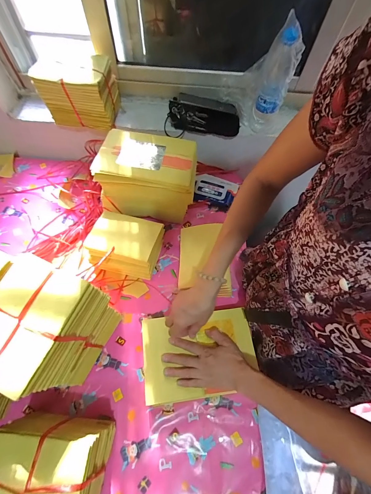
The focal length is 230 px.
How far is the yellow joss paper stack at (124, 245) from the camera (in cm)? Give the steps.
Opposite edges: (85, 239), (158, 258)
Real span ≈ 19.6 cm
Apparent span = √((158 − 85)² + (258 − 239)²) = 75 px
Distance from the camera = focal length × real span ÷ apparent span = 230 × 19.6 ÷ 75 = 60.1 cm
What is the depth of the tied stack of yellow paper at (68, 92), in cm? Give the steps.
Opposite edges: (33, 86), (118, 87)
Real span ≈ 22.6 cm
Apparent span = √((118 − 33)² + (87 − 86)²) = 85 px
Distance from the camera = focal length × real span ÷ apparent span = 230 × 22.6 ÷ 85 = 61.2 cm
